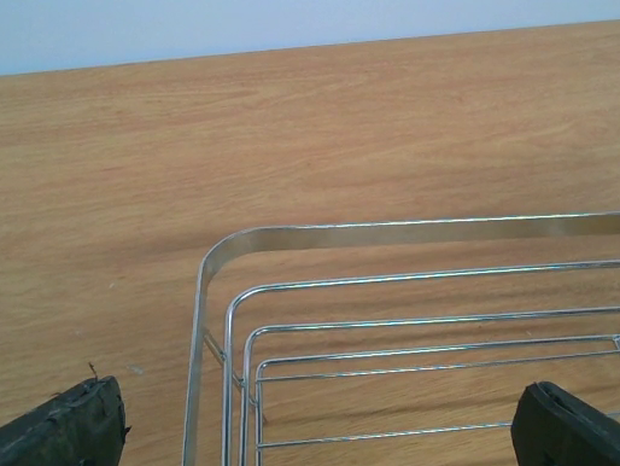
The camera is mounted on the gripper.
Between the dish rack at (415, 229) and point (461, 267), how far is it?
14.4 centimeters
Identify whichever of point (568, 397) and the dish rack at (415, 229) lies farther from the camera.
The dish rack at (415, 229)
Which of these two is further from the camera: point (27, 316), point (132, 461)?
Point (27, 316)
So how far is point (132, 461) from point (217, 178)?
19.9 centimeters
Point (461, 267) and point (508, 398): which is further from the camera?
Point (461, 267)
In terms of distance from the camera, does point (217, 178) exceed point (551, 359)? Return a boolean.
True
